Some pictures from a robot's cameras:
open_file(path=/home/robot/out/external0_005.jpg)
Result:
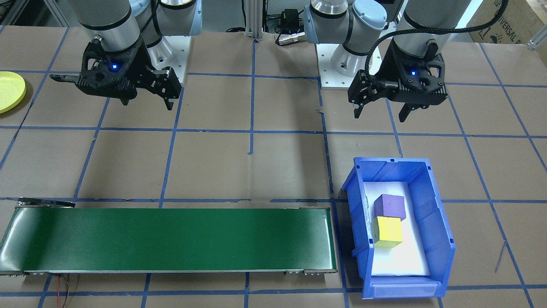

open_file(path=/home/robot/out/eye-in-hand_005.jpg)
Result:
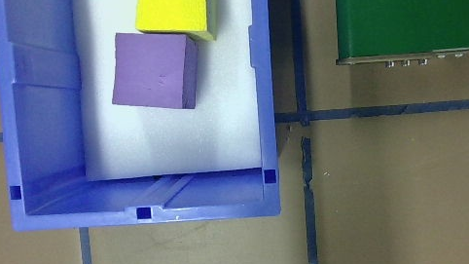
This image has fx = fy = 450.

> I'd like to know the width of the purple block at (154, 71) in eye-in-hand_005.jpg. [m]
I'd put it at 0.074 metres.
